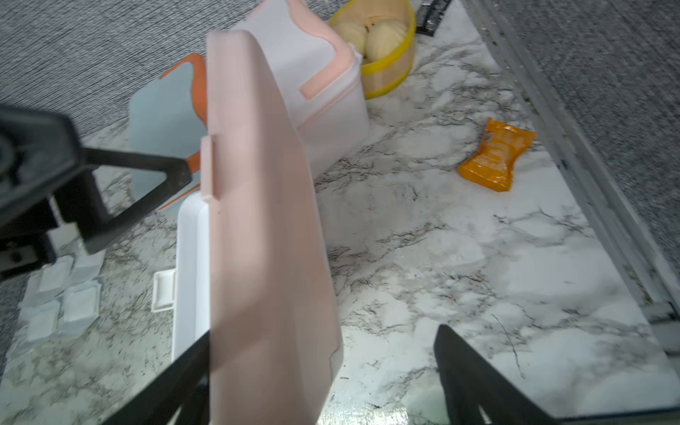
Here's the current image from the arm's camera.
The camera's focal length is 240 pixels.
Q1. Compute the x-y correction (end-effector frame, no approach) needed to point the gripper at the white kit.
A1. 0.011 metres to the left / 0.075 metres up

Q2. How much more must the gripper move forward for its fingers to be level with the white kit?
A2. 0.249 metres

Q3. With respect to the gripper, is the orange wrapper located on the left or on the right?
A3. right

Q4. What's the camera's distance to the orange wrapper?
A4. 0.334 metres

